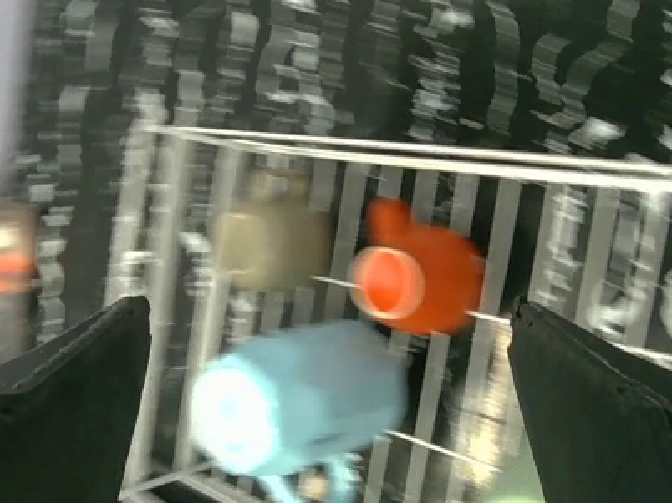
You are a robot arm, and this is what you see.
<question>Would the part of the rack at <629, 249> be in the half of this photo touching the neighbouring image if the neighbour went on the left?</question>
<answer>No.</answer>
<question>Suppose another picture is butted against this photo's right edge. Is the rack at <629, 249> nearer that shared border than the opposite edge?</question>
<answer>Yes.</answer>
